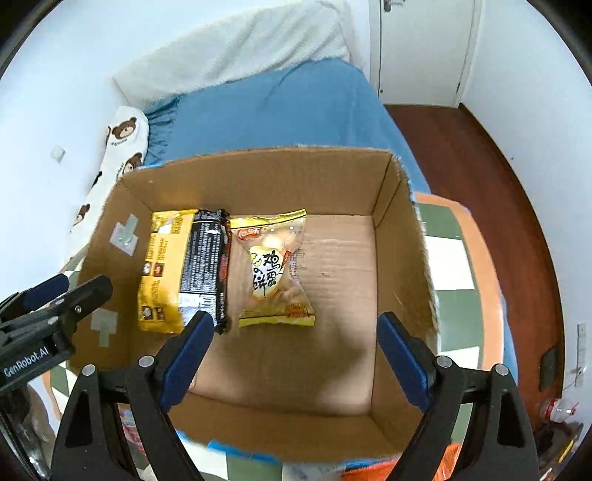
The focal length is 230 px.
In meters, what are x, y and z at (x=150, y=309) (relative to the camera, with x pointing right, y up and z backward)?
(-0.165, -0.070, -0.220)

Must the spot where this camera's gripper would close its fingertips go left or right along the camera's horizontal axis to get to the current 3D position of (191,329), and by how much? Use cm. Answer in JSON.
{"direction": "left", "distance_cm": 4.5}

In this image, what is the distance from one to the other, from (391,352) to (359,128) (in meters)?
0.85

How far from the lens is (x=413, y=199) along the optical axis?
0.544ft

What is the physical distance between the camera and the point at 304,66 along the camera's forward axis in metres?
1.00

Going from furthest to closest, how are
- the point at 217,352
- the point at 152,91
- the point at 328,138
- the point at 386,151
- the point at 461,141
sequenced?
1. the point at 461,141
2. the point at 152,91
3. the point at 328,138
4. the point at 217,352
5. the point at 386,151

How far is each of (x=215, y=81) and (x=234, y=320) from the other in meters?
1.46

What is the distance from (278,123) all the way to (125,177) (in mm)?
765

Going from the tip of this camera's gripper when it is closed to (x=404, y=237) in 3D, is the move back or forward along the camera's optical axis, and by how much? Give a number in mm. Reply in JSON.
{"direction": "forward", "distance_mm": 53}

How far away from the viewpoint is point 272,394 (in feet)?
0.69

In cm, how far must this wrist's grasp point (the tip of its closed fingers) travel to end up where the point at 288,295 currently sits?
9.5

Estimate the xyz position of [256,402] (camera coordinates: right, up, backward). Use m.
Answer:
(-0.040, -0.166, -0.207)

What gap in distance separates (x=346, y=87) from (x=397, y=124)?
71.3cm

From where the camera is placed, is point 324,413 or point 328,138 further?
point 328,138

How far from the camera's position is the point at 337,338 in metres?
0.23

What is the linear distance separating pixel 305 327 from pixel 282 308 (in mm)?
37

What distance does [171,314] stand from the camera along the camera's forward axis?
0.22m

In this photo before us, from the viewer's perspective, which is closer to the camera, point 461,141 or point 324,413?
point 324,413

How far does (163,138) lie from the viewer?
0.97 metres

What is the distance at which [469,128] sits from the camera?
1.26m

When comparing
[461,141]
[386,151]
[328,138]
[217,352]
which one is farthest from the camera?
[461,141]

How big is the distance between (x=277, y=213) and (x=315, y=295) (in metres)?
0.11

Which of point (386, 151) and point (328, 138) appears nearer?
point (386, 151)

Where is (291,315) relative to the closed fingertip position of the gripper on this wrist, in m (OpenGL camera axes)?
(-0.003, -0.029, -0.093)

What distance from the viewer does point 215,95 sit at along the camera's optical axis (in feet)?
3.38

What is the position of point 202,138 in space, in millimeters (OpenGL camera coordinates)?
(-417, 508, -904)

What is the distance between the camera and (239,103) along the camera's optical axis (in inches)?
37.64
